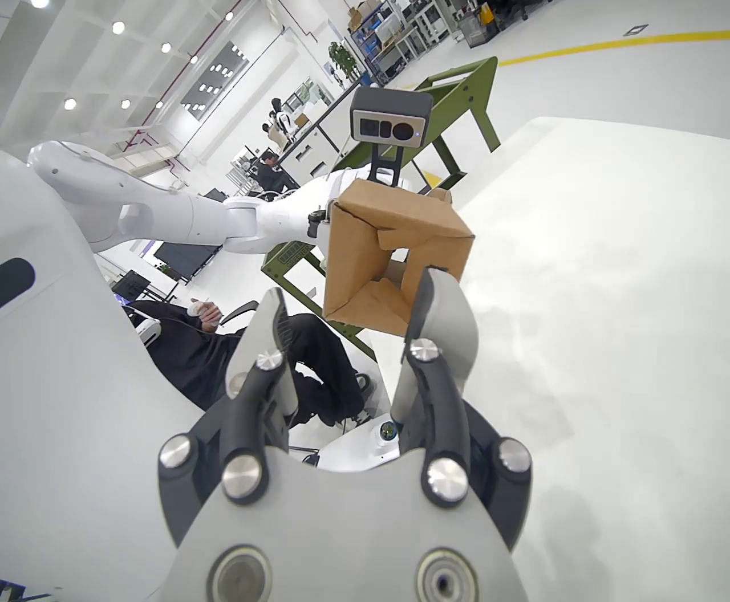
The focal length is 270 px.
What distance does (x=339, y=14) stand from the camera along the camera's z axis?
15.979 feet

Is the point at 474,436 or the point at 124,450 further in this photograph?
the point at 124,450

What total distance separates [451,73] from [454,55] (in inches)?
178.72

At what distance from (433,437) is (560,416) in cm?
31.6

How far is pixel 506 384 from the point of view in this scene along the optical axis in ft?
1.11

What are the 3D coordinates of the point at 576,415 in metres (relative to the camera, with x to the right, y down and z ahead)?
(0.239, 0.128, 0.269)

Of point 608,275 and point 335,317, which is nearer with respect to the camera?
point 335,317

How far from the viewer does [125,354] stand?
26.3 centimetres

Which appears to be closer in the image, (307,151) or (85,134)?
(307,151)

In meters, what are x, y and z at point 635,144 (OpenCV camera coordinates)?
(0.452, -0.236, 0.381)

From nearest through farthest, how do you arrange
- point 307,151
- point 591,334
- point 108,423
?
point 108,423
point 591,334
point 307,151

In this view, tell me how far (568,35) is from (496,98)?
2.819 feet

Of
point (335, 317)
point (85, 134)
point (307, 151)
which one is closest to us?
point (335, 317)

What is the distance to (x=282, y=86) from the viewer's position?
5540 millimetres

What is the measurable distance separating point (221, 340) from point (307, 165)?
3.922 ft

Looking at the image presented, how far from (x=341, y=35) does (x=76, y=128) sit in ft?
16.74

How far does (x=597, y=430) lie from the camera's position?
250 millimetres

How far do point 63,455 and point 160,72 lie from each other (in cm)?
738.2

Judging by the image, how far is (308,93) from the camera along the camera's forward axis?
5549mm

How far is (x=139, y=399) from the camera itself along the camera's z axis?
25.9cm

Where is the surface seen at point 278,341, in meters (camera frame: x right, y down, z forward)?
(-0.024, 0.016, 0.092)

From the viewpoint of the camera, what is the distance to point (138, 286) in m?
4.08

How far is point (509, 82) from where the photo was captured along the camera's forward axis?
7.503 ft
